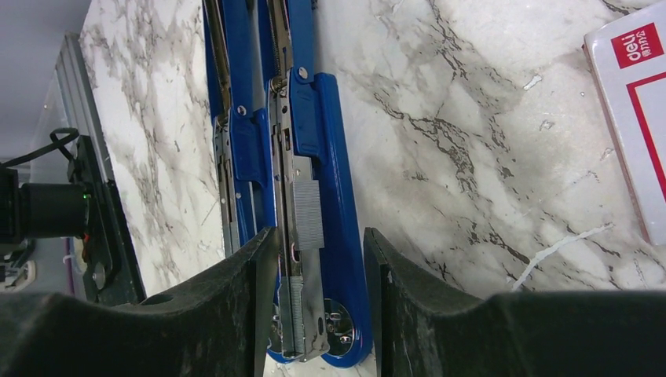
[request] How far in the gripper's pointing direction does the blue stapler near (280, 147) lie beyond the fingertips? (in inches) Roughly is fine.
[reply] roughly 2 inches
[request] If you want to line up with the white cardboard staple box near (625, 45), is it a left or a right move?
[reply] right
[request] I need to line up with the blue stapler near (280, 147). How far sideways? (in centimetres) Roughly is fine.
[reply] left by 2 centimetres
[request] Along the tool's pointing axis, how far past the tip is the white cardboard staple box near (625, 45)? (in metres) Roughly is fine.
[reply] roughly 0.02 metres
